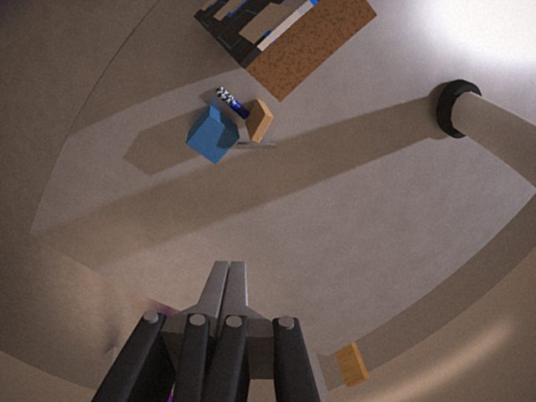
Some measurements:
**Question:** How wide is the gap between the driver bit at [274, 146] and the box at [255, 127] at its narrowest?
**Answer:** 0.8 inches

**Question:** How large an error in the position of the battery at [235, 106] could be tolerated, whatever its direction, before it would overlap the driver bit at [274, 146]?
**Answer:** 1.1 inches

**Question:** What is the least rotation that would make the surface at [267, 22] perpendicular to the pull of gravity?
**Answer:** 76°

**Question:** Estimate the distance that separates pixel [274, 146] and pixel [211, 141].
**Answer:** 3.3 inches

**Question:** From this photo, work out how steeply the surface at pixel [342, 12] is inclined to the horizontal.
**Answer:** 0°

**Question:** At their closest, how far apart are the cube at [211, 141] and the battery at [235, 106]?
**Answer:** 0.4 inches

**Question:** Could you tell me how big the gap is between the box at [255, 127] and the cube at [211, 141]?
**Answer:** 0.4 inches

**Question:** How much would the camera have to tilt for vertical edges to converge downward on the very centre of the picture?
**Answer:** 37°

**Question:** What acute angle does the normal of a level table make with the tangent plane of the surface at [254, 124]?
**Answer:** 1°

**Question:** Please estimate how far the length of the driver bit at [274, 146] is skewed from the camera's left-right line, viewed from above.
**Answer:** 6°

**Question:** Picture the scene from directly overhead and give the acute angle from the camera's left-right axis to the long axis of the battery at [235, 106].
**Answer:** 47°

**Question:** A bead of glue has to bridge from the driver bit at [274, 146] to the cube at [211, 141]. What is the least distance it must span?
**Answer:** 0.5 inches

